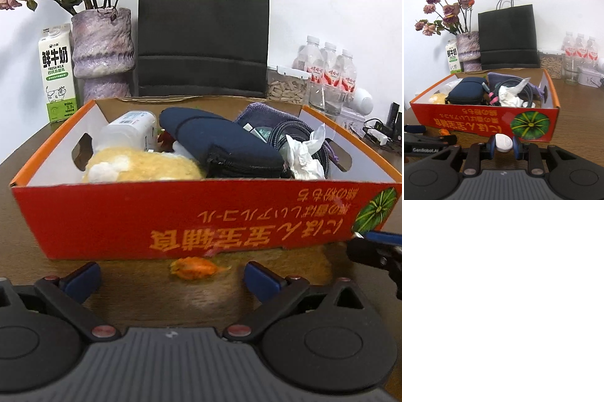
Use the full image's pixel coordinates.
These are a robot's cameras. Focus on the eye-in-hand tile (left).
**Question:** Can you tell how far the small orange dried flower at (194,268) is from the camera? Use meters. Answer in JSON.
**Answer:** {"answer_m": 0.15}

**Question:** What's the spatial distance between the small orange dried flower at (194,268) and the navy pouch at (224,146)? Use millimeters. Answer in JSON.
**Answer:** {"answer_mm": 83}

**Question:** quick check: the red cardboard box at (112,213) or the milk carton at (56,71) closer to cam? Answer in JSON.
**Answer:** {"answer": "red cardboard box"}

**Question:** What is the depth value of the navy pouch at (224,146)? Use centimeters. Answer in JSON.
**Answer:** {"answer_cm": 14}

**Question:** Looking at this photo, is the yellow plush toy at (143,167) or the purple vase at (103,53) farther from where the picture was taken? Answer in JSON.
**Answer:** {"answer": "purple vase"}

